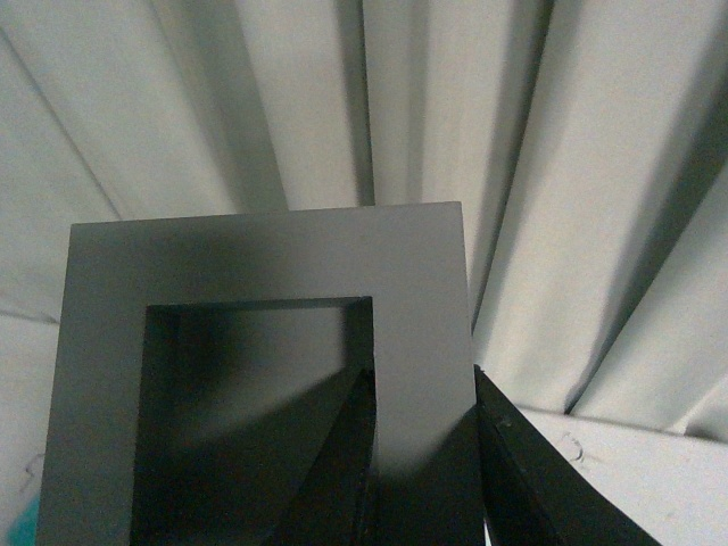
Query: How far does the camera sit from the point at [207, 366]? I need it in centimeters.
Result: 10.5
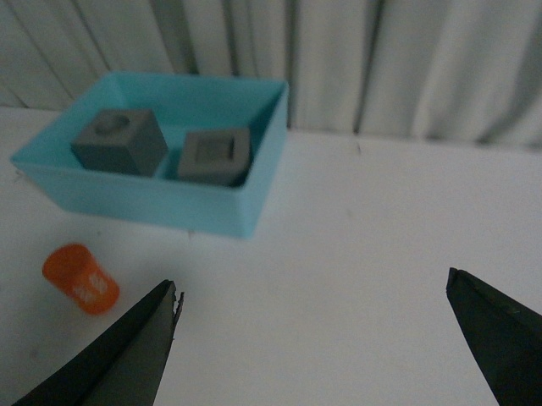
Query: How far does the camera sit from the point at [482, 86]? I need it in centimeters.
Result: 49.2
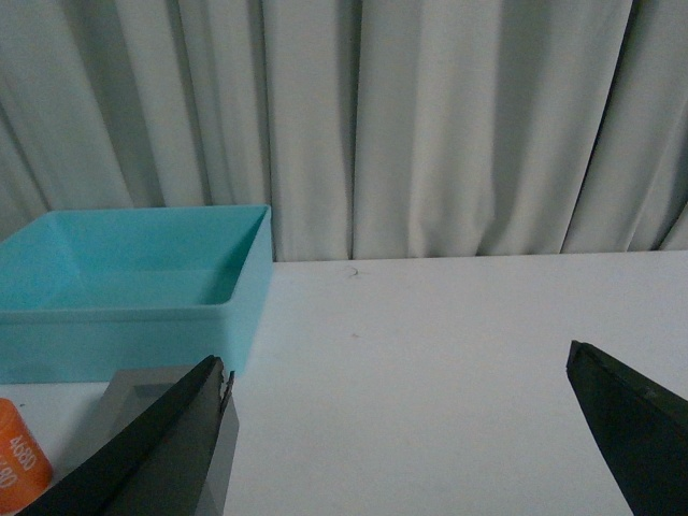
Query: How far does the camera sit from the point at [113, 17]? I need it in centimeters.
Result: 48.1
